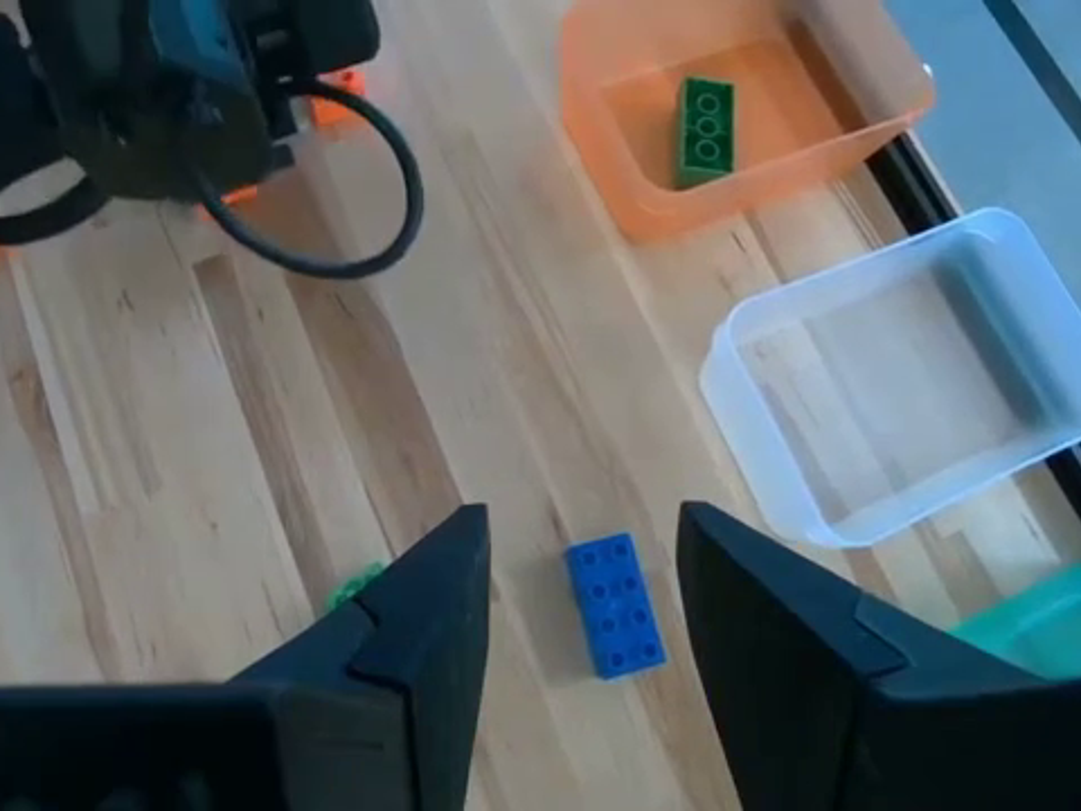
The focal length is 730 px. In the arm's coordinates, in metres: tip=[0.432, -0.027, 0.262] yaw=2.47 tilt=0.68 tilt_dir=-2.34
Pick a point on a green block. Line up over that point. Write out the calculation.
Green block: at (703, 129)
Spot straight below the gripper: (504, 610)
Offset right in the image ≈ 0.116 m
Offset up in the image ≈ 0.280 m
Image right, in the arm's axes = (cos(yaw), sin(yaw)) = (cos(2.47), sin(2.47)) = (-0.783, 0.622)
Image up, in the arm's axes = (-sin(yaw), cos(yaw)) = (-0.622, -0.783)
Move = offset right · image right + offset up · image up = 0.116 · (-0.783, 0.622) + 0.280 · (-0.622, -0.783) = (-0.265, -0.147) m
Target = tip + move = (0.432, -0.027) + (-0.265, -0.147) = (0.167, -0.174) m
Distance to move = √((-0.265)² + (-0.147)²) = 0.303 m
Lined up already (within 0.02 m)? 0.303 ≥ 0.02, so no
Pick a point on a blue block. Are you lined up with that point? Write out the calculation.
Blue block: at (615, 607)
Spot straight below the gripper: (504, 610)
Offset right in the image ≈ 0.053 m
Offset up in the image ≈ 0.001 m
Image right, in the arm's axes = (cos(yaw), sin(yaw)) = (cos(2.47), sin(2.47)) = (-0.783, 0.622)
Image up, in the arm's axes = (-sin(yaw), cos(yaw)) = (-0.622, -0.783)
Move = offset right · image right + offset up · image up = 0.053 · (-0.783, 0.622) + 0.001 · (-0.622, -0.783) = (-0.042, 0.032) m
Target = tip + move = (0.432, -0.027) + (-0.042, 0.032) = (0.390, 0.005) m
Distance to move = √((-0.042)² + 0.032²) = 0.053 m
Lined up (within 0.02 m)? 0.053 ≥ 0.02, so no
